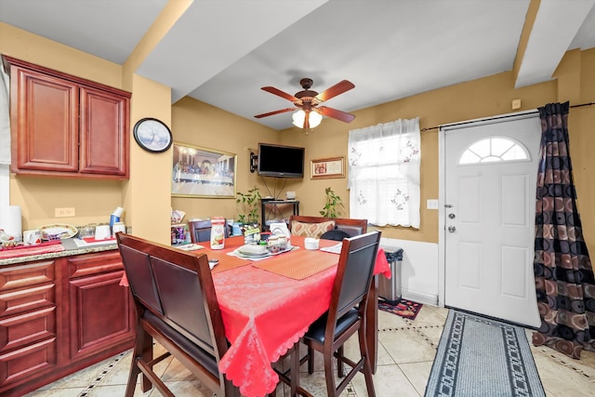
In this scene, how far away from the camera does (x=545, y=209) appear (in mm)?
2047

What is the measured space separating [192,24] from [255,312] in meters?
1.77

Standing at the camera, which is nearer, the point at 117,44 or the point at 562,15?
the point at 562,15

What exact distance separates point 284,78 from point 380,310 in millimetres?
2794

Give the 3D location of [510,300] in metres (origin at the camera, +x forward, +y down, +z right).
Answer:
(2.36, 1.02, 2.14)

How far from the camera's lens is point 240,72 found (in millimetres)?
2480

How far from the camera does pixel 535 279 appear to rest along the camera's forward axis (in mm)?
2094

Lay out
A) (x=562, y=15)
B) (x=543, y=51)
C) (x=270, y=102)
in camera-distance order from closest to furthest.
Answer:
(x=562, y=15) < (x=543, y=51) < (x=270, y=102)

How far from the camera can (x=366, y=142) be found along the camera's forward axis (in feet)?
10.8

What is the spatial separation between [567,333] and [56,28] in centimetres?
473

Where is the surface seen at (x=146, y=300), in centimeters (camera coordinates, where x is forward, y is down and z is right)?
(119, 52, -76)

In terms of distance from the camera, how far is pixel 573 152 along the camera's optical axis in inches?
81.7

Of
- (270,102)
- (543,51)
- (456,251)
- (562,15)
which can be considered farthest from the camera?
(270,102)

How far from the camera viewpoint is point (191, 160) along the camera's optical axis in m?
3.04

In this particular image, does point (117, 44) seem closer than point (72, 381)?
No

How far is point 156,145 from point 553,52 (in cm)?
339

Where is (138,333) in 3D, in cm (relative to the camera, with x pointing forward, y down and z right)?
(132, 75, -89)

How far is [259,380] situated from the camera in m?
0.74

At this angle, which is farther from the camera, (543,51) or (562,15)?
(543,51)

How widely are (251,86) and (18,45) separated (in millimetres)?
1878

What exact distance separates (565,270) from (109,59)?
4.47 meters

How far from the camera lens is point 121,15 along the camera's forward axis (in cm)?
173

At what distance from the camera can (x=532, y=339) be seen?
2.03 metres
